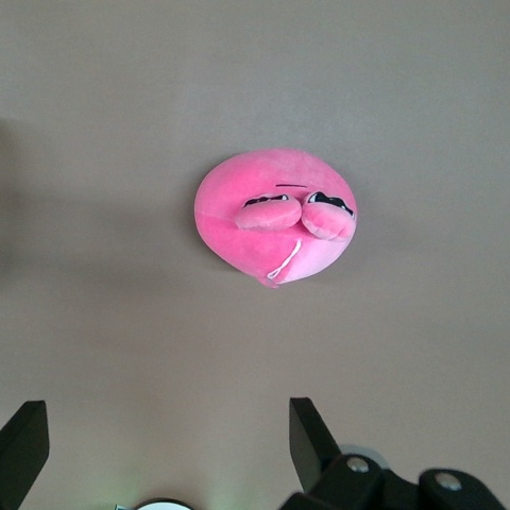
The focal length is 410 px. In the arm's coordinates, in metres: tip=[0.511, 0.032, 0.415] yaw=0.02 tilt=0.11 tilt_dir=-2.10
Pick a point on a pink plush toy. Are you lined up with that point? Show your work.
Pink plush toy: at (274, 209)
Going straight down, the gripper lands at: (202, 237)
Gap right in the image: about 0.073 m
Gap up in the image: about 0.055 m
Image right, in the arm's axes = (cos(yaw), sin(yaw)) = (cos(0.02), sin(0.02)) = (1.000, 0.020)
Image up, in the arm's axes = (-sin(yaw), cos(yaw)) = (-0.020, 1.000)
Move = gap right * image right + gap up * image up = 0.073 * (1.000, 0.020) + 0.055 * (-0.020, 1.000) = (0.072, 0.056) m
New position = tip + move = (0.511, 0.032) + (0.072, 0.056) = (0.583, 0.088) m
Length of the move = sqrt(0.072^2 + 0.056^2) = 0.091 m
Lined up (within 0.02 m)? 0.091 >= 0.02, so no
